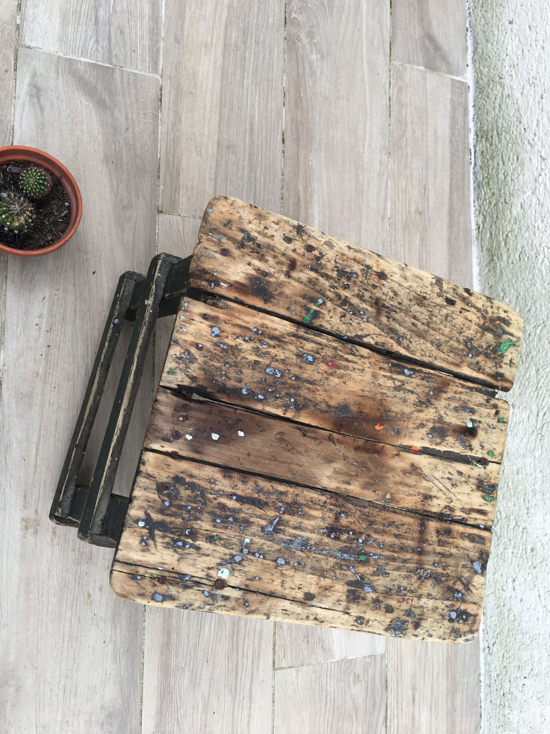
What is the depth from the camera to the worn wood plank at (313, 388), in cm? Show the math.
Edges: (172, 335), (506, 430)
Actual size parallel to the image plane ≈ 33.5 cm
Size in the image = √((506 - 172)² + (430 - 335)²) = 347 px
Focal length ≈ 610 px
Distance from the camera = focal length × actual size / size in the image = 610 × 33.5 / 347 = 58.9 cm
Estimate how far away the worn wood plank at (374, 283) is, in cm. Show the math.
Edges: (197, 237), (519, 350)
Actual size parallel to the image plane ≈ 33.6 cm
Size in the image = √((519 - 197)² + (350 - 237)²) = 341 px
Distance from the camera = focal length × actual size / size in the image = 610 × 33.6 / 341 = 60.1 cm
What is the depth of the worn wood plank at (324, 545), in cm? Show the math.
Edges: (125, 521), (481, 604)
Actual size parallel to the image plane ≈ 34.0 cm
Size in the image = √((481 - 125)² + (604 - 521)²) = 366 px
Distance from the camera = focal length × actual size / size in the image = 610 × 34.0 / 366 = 56.7 cm
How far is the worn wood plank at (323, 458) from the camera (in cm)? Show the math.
Edges: (151, 418), (496, 495)
Actual size parallel to the image plane ≈ 33.6 cm
Size in the image = √((496 - 151)² + (495 - 418)²) = 353 px
Distance from the camera = focal length × actual size / size in the image = 610 × 33.6 / 353 = 58.1 cm
